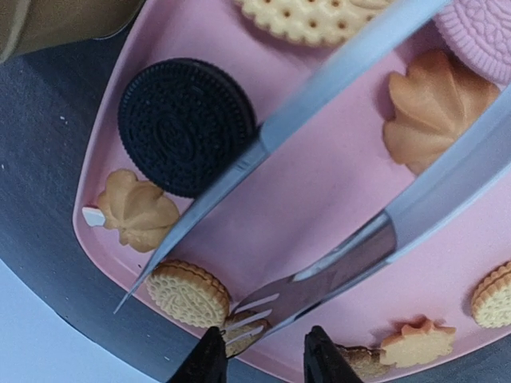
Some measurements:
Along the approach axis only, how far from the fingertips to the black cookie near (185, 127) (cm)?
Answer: 1.5 centimetres
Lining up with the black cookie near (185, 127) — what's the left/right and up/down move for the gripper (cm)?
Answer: 2.4 centimetres left and 7.5 centimetres up
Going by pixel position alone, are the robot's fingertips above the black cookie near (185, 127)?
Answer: no
